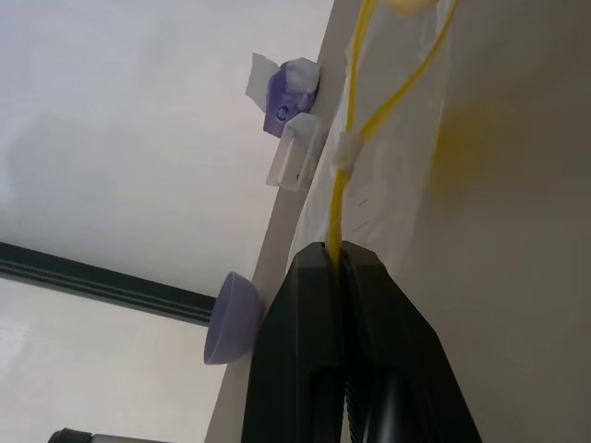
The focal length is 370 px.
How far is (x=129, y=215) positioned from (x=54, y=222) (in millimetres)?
152

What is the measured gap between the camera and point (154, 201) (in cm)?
83.3

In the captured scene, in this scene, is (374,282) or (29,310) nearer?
(374,282)

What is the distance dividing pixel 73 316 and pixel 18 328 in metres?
0.10

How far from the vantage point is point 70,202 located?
0.78 m

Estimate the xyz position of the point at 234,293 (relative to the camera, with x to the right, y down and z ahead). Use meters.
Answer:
(-0.083, 0.095, 0.489)

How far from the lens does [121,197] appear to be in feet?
2.65

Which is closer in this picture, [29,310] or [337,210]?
[337,210]

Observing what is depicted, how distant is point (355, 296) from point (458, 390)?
23 mm

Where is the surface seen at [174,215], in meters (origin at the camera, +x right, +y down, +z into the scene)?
(-0.284, -0.018, 0.853)

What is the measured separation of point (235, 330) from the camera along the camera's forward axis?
0.51 meters

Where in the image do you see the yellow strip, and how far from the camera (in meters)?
[337, 198], 0.089 meters

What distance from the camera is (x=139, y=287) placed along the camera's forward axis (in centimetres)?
81.6

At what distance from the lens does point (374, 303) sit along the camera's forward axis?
0.224 feet

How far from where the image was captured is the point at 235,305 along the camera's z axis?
1.582 ft

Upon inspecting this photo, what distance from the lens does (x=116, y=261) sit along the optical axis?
2.655 feet

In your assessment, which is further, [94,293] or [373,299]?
[94,293]
